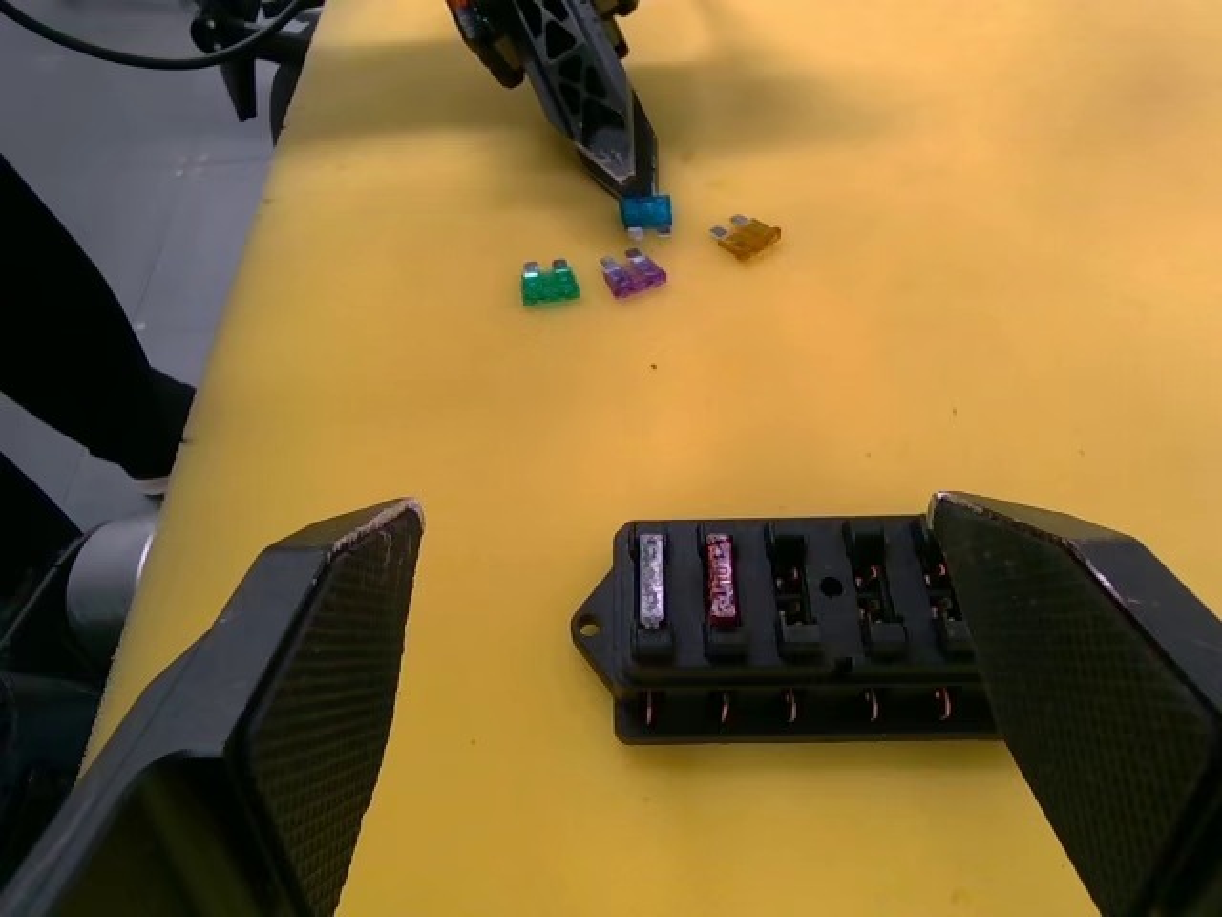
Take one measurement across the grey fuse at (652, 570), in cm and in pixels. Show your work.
Real size ≈ 2.3 cm
Edge pixels: (652, 533), (652, 627)
Size in pixels = 627 - 533 = 94 px
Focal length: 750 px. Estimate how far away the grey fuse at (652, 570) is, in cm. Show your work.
Depth = focal length * real size / size in pixels = 750 * 2.3 / 94 = 18.4 cm
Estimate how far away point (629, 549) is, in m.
0.183
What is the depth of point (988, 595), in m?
0.092
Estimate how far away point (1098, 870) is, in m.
0.071
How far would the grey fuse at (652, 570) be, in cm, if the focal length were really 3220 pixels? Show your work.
Depth = focal length * real size / size in pixels = 3220 * 2.3 / 94 = 78.8 cm
